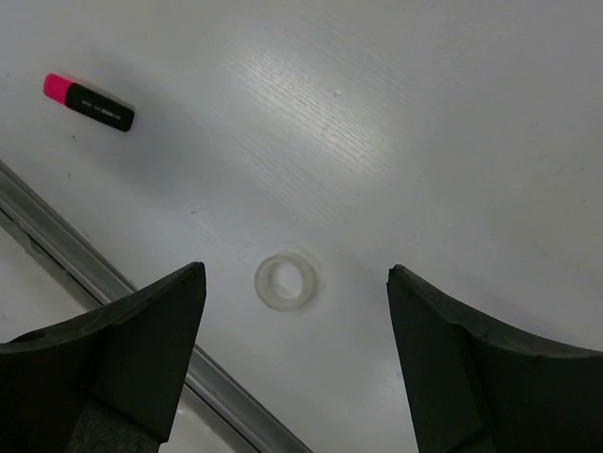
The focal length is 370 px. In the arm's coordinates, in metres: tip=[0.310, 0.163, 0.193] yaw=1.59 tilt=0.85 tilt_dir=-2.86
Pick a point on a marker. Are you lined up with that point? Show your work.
Marker: at (61, 90)
Going straight down, the gripper lands at: (361, 234)
Offset right in the image ≈ -0.305 m
Offset up in the image ≈ 0.142 m
Image right, in the arm's axes = (cos(yaw), sin(yaw)) = (cos(1.59), sin(1.59)) = (-0.019, 1.000)
Image up, in the arm's axes = (-sin(yaw), cos(yaw)) = (-1.000, -0.019)
Move = offset right × image right + offset up × image up = -0.305 × (-0.019, 1.000) + 0.142 × (-1.000, -0.019) = (-0.136, -0.308) m
Goal = tip + move = (0.310, 0.163) + (-0.136, -0.308) = (0.174, -0.145) m
Length of the move = √((-0.136)² + (-0.308)²) = 0.337 m
Lined up (within 0.02 m)? 0.337 ≥ 0.02, so no
